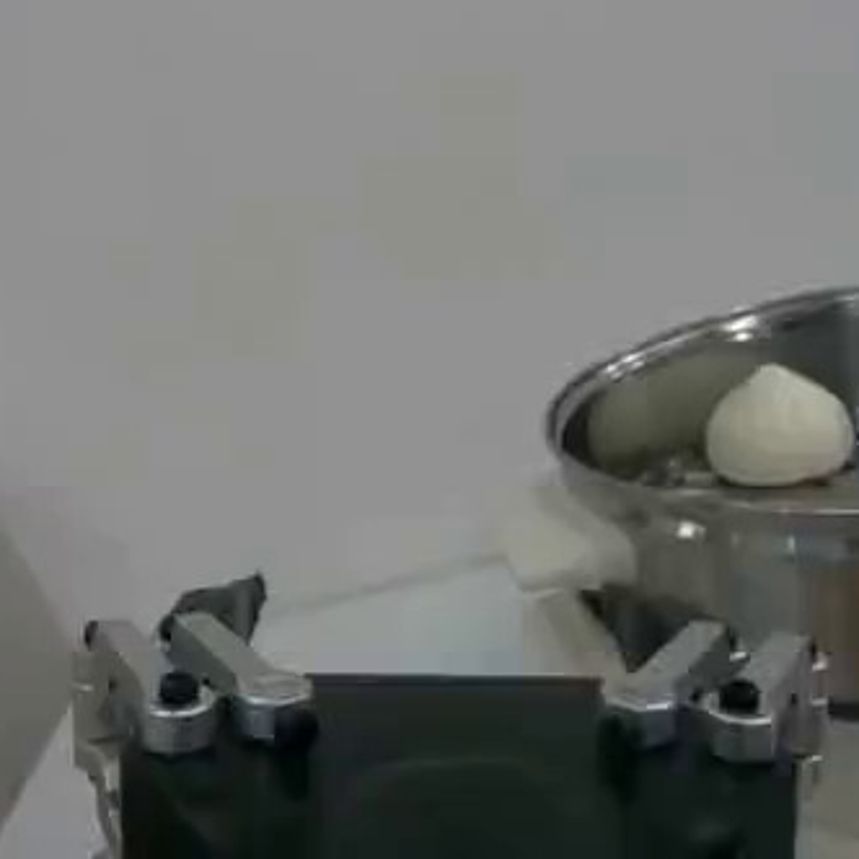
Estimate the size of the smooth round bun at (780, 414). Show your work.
Real size ≈ 6.3 cm
Edges: (780, 366), (780, 485)
Apparent size = 485 − 366 = 119 px
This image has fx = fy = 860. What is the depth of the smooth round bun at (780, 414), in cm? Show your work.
Depth = focal length × real size ÷ apparent size = 860 × 6.3 ÷ 119 = 45.5 cm
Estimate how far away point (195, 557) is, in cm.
77.9
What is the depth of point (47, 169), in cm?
69.3
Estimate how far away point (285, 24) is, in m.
0.667
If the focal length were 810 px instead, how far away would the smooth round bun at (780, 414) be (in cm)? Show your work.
Depth = focal length × real size ÷ apparent size = 810 × 6.3 ÷ 119 = 42.9 cm
